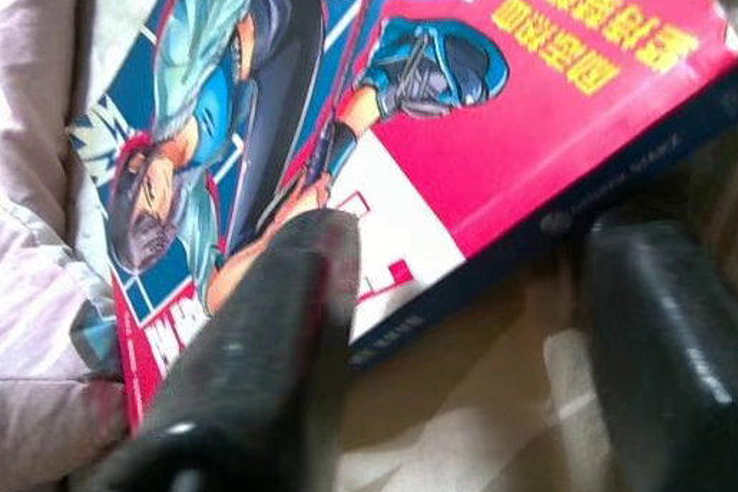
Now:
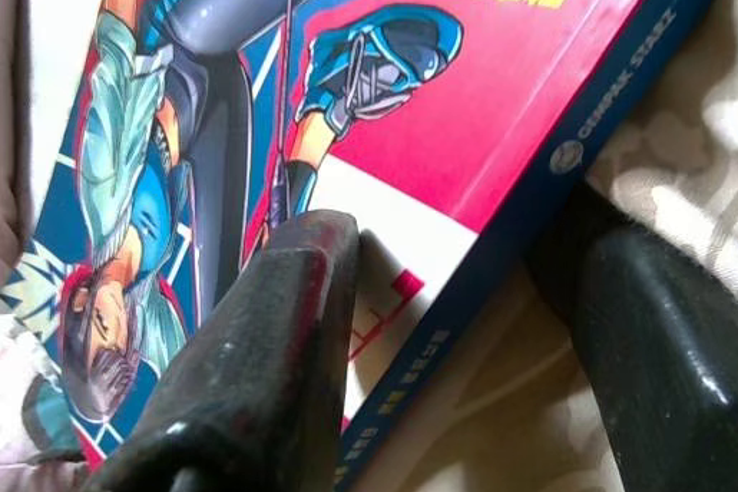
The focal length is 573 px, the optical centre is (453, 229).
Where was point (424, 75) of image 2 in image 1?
moved
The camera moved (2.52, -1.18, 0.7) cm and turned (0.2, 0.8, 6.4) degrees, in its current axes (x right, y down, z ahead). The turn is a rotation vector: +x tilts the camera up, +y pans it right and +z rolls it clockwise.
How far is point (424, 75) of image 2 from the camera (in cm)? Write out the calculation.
Same point in image 1: it moved, so can't triangulate
Estimated depth ~ 9.7 cm
